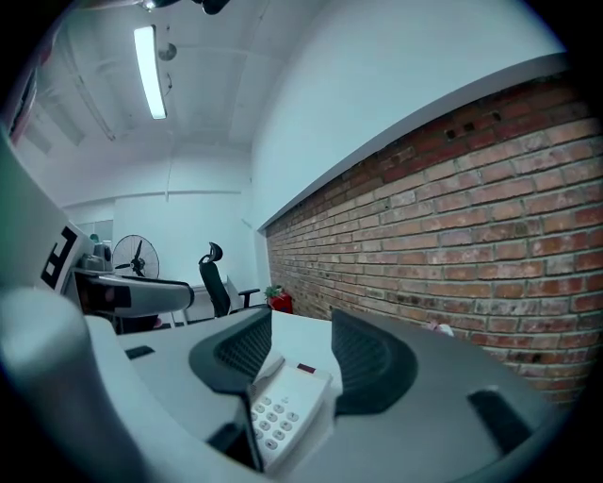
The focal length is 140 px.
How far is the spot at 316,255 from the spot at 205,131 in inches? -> 105.4
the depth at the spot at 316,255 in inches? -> 40.7
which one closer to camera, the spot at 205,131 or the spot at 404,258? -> spot at 404,258
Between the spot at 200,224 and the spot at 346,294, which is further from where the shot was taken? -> spot at 200,224
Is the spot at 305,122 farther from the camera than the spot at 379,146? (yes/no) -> Yes
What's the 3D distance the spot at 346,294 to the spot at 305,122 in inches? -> 43.7
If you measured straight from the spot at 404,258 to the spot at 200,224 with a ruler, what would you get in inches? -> 94.6
